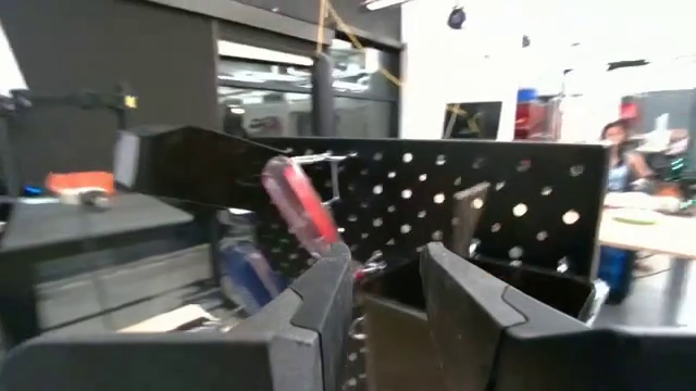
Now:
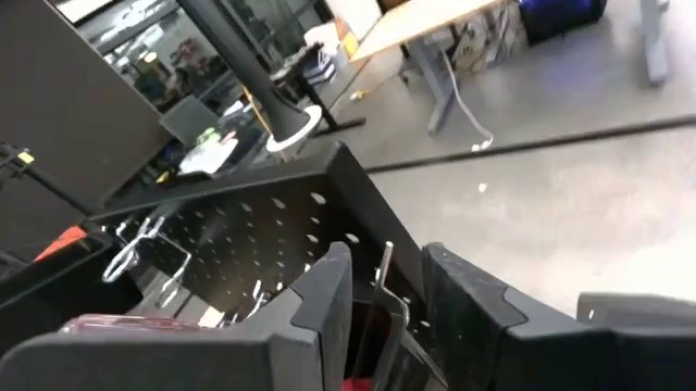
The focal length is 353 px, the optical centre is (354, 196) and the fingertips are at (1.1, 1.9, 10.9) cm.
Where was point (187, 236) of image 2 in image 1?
[353, 181]
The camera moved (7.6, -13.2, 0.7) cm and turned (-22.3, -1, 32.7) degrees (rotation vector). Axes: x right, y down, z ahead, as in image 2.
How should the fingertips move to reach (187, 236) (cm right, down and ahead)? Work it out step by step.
In image 1: (353, 181)
Lens distortion: small
With the camera's turn undone = (353, 181) rotated by (22.3, 1, -32.7) degrees = (309, 43)
Shift in y = 43 - 236 = -193 px
Pixels from centre = 43 - 196 = -153 px
Depth = (focal length × move down - pixels from centre × move ahead) / shift = (353 × (-13.2) - (-153) × 0.7) / (-193) = (-4659.6 - (-107.1)) / (-193) = -4552.5 / (-193) = 23.6 cm
Right of the camera = (x - centre x) × depth / focal length = (187 - 354) × 23.6 / 353 = -11.2 cm
Down from the camera = (y - centre y) × depth / focal length = (236 - 196) × 23.6 / 353 = 2.7 cm
From the fingertips = (right, down, depth) - fingertips = (-11.2, 2.7, 23.6) - (1.1, 1.9, 10.9) = (-12.3, 0.8, 12.7) cm
Between the fingers? no
